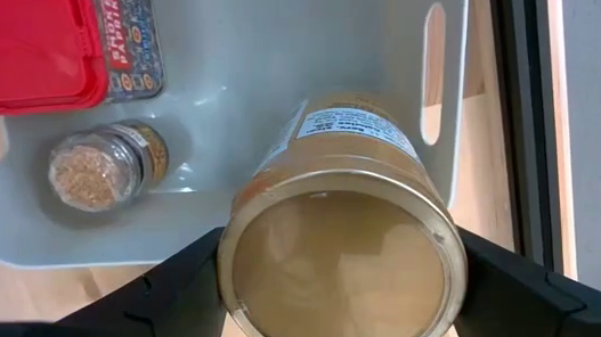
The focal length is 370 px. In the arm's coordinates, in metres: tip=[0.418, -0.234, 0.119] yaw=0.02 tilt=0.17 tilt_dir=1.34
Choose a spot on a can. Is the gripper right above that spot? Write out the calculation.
Can: at (341, 248)
Where the gripper would land: (340, 245)
Gap right in the image: about -0.004 m
Gap up in the image: about 0.008 m
Image right, in the arm's axes = (cos(yaw), sin(yaw)) = (cos(0.02), sin(0.02)) = (1.000, 0.020)
Image up, in the arm's axes = (-sin(yaw), cos(yaw)) = (-0.020, 1.000)
Move = gap right * image right + gap up * image up = -0.004 * (1.000, 0.020) + 0.008 * (-0.020, 1.000) = (-0.004, 0.008) m
Target = tip + move = (0.418, -0.234) + (-0.004, 0.008) = (0.414, -0.226) m
Distance to move = sqrt((-0.004)^2 + 0.008^2) = 0.009 m
Lined up (within 0.02 m)? 0.009 < 0.02, so yes
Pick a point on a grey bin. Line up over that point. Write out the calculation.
Grey bin: at (284, 49)
Where the gripper would land: (340, 245)
Gap right in the image: about -0.018 m
Gap up in the image: about 0.072 m
Image right, in the arm's axes = (cos(yaw), sin(yaw)) = (cos(0.02), sin(0.02)) = (1.000, 0.020)
Image up, in the arm's axes = (-sin(yaw), cos(yaw)) = (-0.020, 1.000)
Move = gap right * image right + gap up * image up = -0.018 * (1.000, 0.020) + 0.072 * (-0.020, 1.000) = (-0.019, 0.072) m
Target = tip + move = (0.418, -0.234) + (-0.019, 0.072) = (0.399, -0.162) m
Distance to move = sqrt((-0.019)^2 + 0.072^2) = 0.074 m
Lined up before moving (within 0.02 m)? 0.074 >= 0.02, so no
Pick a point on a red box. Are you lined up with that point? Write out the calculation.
Red box: at (22, 38)
Where the gripper would land: (340, 245)
Gap right in the image: about -0.104 m
Gap up in the image: about 0.062 m
Image right, in the arm's axes = (cos(yaw), sin(yaw)) = (cos(0.02), sin(0.02)) = (1.000, 0.020)
Image up, in the arm's axes = (-sin(yaw), cos(yaw)) = (-0.020, 1.000)
Move = gap right * image right + gap up * image up = -0.104 * (1.000, 0.020) + 0.062 * (-0.020, 1.000) = (-0.105, 0.060) m
Target = tip + move = (0.418, -0.234) + (-0.105, 0.060) = (0.313, -0.174) m
Distance to move = sqrt((-0.105)^2 + 0.060^2) = 0.121 m
Lined up (within 0.02 m)? 0.121 >= 0.02, so no
